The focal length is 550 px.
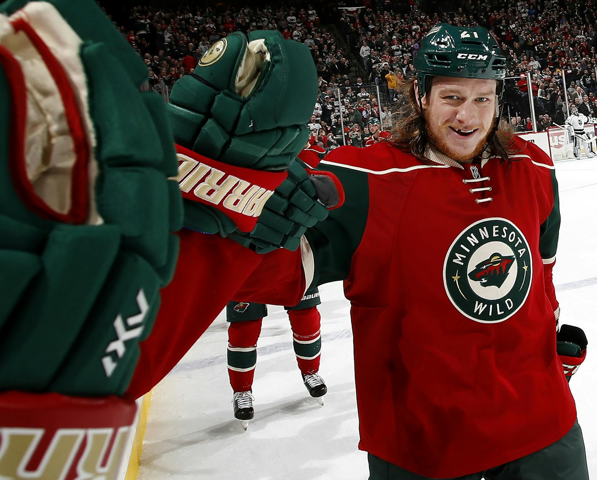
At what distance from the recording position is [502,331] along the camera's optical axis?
117 cm

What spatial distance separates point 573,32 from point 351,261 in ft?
59.9

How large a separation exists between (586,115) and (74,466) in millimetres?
13692

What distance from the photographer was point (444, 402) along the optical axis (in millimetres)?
1137

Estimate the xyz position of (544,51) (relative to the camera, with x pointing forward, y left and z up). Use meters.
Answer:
(15.41, -6.89, 5.28)

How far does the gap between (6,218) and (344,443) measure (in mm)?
2292

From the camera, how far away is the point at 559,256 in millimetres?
4340

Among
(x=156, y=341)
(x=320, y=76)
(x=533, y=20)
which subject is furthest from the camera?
(x=533, y=20)

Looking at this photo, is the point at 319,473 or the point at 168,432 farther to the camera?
the point at 168,432

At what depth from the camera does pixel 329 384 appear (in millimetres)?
2928

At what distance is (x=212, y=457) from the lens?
236 cm

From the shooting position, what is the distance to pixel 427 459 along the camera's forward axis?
44.6 inches

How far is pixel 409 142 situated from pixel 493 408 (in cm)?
62

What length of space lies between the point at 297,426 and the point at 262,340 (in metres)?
1.10

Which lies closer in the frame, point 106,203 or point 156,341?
point 106,203

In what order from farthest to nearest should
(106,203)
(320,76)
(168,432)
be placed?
(320,76)
(168,432)
(106,203)

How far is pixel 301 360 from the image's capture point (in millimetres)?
2857

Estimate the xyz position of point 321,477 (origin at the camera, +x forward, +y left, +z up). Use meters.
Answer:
(2.15, -0.09, -0.93)

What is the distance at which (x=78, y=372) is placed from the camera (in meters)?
0.31

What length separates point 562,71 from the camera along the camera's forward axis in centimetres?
1210

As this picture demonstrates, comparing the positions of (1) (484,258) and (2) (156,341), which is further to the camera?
(1) (484,258)

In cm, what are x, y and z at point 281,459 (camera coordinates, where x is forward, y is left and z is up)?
(231, 7, -92)

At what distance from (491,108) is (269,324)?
2.87 m
